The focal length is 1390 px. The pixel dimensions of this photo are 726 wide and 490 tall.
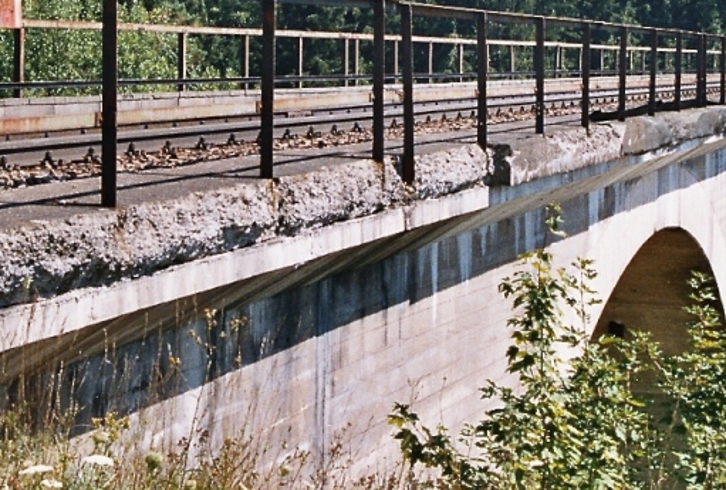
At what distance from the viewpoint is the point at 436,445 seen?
7.07 meters

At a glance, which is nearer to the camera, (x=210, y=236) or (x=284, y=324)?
(x=210, y=236)

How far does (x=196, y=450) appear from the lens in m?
5.58

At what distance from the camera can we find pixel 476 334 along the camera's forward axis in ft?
29.8

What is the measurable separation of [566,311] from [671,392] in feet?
5.20

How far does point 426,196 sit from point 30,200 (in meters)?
2.71

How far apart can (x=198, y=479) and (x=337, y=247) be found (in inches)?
70.8

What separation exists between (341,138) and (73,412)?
4399 millimetres

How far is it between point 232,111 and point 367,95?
216 inches

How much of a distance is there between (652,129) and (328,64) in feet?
146

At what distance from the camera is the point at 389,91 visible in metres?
22.0

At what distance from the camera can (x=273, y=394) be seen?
6.27m

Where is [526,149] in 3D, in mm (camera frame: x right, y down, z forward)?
(972, -575, 8482)

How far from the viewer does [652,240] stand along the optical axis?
15.6m

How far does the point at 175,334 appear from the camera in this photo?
543cm

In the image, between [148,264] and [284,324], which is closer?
[148,264]

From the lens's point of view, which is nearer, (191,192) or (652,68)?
(191,192)

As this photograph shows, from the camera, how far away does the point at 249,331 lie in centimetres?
592

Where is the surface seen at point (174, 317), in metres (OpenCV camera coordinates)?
(-0.73, 0.28, 5.32)

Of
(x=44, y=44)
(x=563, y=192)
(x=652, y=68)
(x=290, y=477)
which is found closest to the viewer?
(x=290, y=477)

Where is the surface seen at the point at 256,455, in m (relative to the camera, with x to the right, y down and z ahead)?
(-0.43, 0.84, 5.62)

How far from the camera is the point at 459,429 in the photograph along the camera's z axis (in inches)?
353

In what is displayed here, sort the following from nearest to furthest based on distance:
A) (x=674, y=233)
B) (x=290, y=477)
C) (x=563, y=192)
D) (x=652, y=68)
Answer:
(x=290, y=477) → (x=563, y=192) → (x=652, y=68) → (x=674, y=233)
